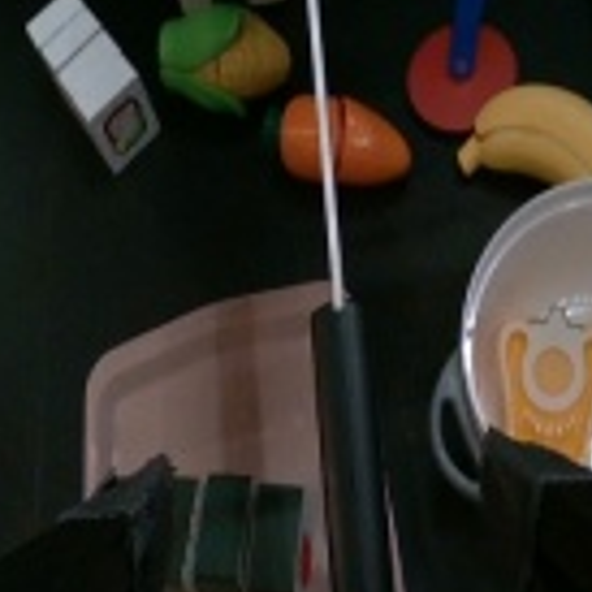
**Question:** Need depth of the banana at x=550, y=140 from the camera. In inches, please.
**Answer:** 14 inches.

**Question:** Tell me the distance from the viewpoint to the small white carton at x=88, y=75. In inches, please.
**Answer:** About 18 inches from the camera.

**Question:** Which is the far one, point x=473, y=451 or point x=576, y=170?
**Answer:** Point x=576, y=170, it's more distant.

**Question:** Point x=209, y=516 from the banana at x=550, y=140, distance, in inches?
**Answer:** It's about 9 inches.

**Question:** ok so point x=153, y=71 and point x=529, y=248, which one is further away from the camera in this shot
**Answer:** Point x=153, y=71.

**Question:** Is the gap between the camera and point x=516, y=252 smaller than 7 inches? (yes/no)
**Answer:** no

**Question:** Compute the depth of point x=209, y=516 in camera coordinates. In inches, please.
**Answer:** It's 12 inches away.

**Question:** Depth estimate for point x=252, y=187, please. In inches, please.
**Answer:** Maybe 17 inches.

